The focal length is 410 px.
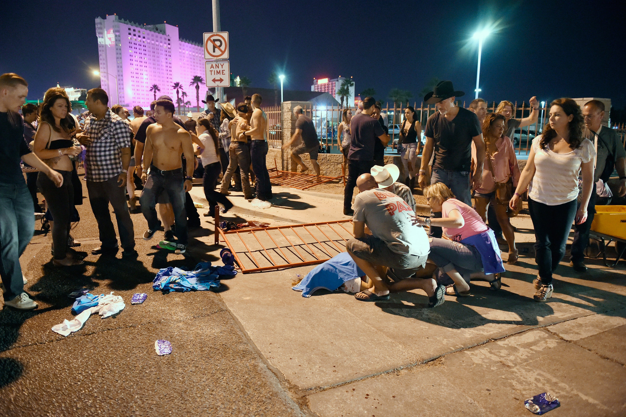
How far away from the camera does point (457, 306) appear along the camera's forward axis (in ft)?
13.9

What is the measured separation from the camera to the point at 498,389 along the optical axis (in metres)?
2.81

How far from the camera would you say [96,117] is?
5387 millimetres

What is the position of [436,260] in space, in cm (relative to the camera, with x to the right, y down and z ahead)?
(133, 56, 441)

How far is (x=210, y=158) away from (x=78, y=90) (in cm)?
7902

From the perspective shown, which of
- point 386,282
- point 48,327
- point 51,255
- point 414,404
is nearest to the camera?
point 414,404

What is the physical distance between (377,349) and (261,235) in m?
3.92

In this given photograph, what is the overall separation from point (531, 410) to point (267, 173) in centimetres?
700

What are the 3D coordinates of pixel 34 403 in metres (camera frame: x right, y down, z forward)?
(-1.78, 1.25, 2.62)

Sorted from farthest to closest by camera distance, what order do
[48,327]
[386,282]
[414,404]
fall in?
[386,282], [48,327], [414,404]

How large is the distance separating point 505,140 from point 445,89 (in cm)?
127

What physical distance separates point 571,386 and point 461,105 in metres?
4.62

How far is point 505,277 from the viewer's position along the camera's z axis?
507 centimetres

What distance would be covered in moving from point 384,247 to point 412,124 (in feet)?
21.4

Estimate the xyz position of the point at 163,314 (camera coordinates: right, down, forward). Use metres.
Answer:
(-1.43, 1.02, 3.94)

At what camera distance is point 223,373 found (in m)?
2.95

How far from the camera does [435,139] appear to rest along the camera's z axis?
5.56 metres

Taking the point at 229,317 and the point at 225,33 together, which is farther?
the point at 225,33

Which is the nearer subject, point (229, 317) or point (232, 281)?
point (229, 317)

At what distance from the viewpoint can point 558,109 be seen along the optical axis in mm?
4188

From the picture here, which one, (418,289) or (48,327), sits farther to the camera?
(418,289)

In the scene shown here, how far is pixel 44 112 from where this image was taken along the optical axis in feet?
16.2

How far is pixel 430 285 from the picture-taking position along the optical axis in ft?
13.6
